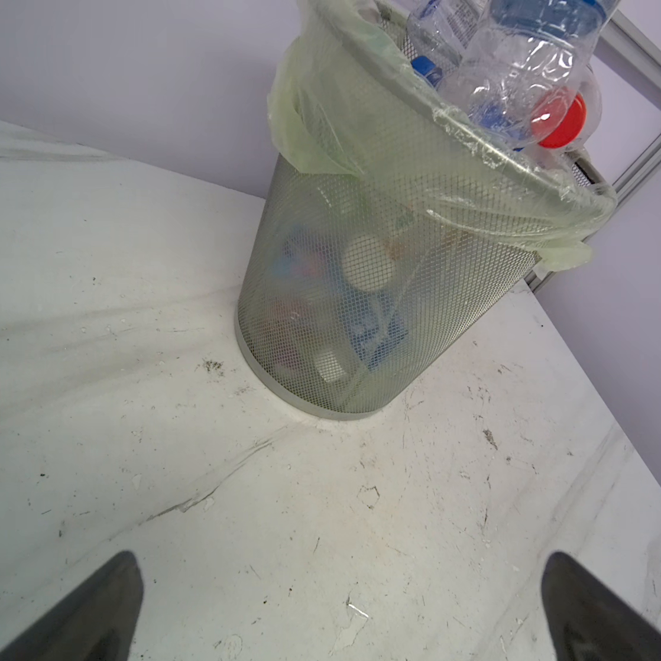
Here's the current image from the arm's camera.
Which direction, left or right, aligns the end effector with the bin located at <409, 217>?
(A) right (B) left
A
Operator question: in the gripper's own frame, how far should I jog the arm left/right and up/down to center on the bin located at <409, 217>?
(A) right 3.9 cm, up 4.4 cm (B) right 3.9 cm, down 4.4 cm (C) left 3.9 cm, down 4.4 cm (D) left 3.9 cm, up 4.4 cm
A
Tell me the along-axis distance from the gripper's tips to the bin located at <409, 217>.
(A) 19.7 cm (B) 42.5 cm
A
